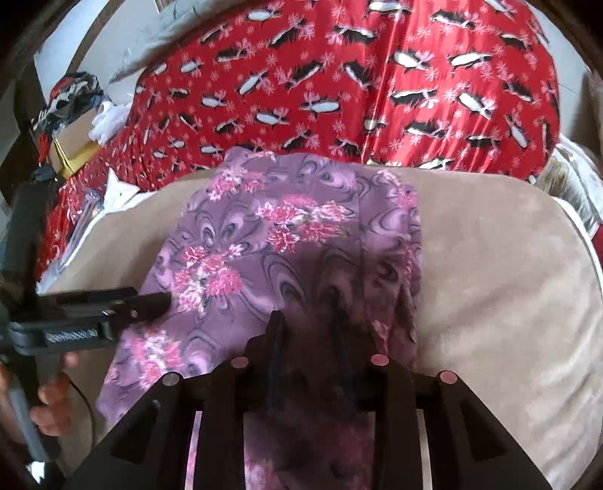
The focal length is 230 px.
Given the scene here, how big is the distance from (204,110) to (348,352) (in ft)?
1.34

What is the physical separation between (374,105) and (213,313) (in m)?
0.29

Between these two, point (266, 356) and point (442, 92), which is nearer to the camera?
point (266, 356)

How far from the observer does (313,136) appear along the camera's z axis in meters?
0.31

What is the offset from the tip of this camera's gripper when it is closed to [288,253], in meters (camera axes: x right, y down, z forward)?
(-0.012, -0.039, 0.017)

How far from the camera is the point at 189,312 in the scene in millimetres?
141

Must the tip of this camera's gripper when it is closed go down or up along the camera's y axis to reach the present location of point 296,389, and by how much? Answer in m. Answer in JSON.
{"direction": "down", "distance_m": 0.027}

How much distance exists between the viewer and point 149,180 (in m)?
0.50

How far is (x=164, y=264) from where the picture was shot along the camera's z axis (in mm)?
174

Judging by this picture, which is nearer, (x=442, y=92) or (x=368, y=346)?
(x=368, y=346)

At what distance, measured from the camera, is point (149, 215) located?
303 millimetres

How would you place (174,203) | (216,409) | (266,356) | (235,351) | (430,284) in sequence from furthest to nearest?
(174,203), (430,284), (235,351), (266,356), (216,409)

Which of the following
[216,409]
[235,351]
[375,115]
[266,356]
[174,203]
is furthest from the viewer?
[174,203]

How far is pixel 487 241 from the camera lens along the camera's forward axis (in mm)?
146

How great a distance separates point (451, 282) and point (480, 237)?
2.17 inches

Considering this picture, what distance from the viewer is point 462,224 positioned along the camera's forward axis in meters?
0.16

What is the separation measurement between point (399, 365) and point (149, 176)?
2.157 feet

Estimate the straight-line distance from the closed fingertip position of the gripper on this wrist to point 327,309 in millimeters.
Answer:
15

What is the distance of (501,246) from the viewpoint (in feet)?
0.45

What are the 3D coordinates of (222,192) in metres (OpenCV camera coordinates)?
(-0.077, -0.060, 0.202)

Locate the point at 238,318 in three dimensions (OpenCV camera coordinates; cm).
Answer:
(-3.9, 3.5, 12.7)

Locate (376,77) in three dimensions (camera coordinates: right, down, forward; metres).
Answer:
(0.085, -0.217, 0.209)

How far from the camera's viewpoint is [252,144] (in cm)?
34.4

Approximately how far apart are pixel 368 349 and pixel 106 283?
340 mm

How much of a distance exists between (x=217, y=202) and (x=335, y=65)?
22.1 centimetres

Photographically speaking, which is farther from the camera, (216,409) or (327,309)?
(327,309)

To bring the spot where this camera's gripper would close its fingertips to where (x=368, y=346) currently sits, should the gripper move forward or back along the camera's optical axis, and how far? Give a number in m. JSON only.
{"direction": "back", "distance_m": 0.043}
